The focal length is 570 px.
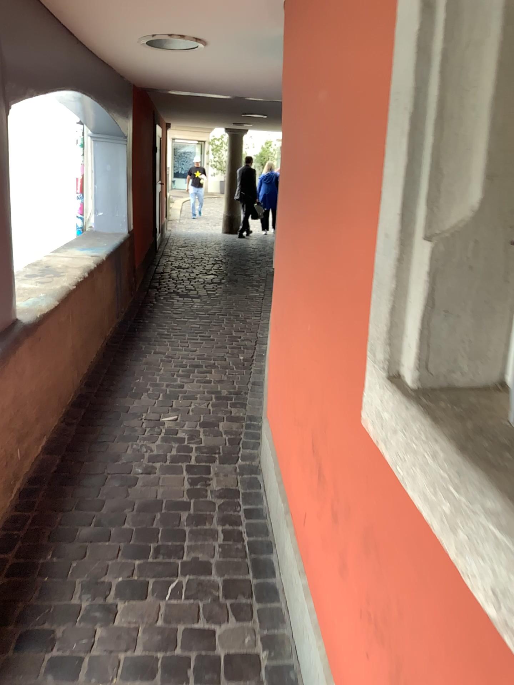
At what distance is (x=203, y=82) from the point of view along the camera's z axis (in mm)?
4688

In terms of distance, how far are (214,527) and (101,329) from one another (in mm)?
2218

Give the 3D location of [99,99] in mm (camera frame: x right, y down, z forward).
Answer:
(-1039, -1563, 3775)

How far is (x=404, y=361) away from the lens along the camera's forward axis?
0.98 m

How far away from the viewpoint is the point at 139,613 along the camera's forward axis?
1.69m

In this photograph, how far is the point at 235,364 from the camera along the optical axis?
12.6 feet

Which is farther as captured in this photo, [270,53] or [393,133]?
[270,53]

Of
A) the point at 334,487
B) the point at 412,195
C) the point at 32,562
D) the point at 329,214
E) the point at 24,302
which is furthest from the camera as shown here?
the point at 24,302

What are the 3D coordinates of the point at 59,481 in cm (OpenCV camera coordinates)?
(-80, 60, 232)

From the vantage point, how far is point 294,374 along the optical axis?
72.7 inches

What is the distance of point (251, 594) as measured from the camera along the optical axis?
1792 millimetres

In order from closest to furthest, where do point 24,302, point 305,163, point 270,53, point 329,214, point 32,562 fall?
point 329,214, point 305,163, point 32,562, point 24,302, point 270,53

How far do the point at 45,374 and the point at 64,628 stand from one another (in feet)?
3.88

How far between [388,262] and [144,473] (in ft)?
5.64

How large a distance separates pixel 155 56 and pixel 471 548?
3695 millimetres

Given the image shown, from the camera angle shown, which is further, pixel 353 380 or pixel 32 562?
pixel 32 562

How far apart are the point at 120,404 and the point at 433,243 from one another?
2442mm

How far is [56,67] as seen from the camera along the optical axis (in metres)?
2.82

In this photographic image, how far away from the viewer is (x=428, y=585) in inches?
32.1

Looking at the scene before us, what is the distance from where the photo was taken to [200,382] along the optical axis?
3484mm

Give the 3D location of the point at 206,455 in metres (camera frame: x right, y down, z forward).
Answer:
(-0.23, 0.55, 2.62)

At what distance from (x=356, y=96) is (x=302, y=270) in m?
0.65

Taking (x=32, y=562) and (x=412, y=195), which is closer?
(x=412, y=195)
